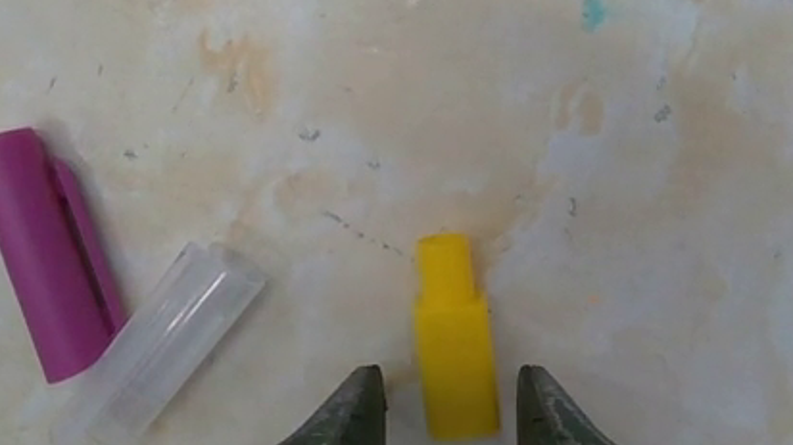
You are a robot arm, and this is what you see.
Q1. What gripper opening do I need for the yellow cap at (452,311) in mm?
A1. Around 13 millimeters, I'd say.

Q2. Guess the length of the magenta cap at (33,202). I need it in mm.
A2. I'd say 40 millimeters.

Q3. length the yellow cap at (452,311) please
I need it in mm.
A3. around 36 millimeters

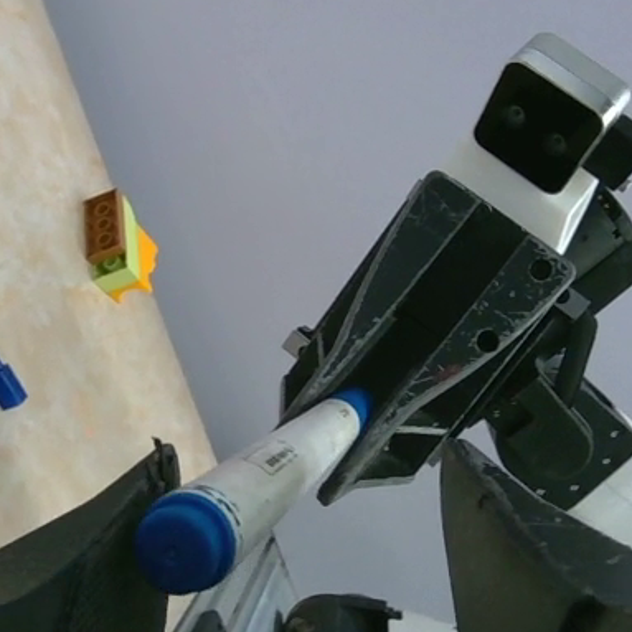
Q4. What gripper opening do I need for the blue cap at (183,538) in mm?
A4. Around 14 millimeters, I'd say.

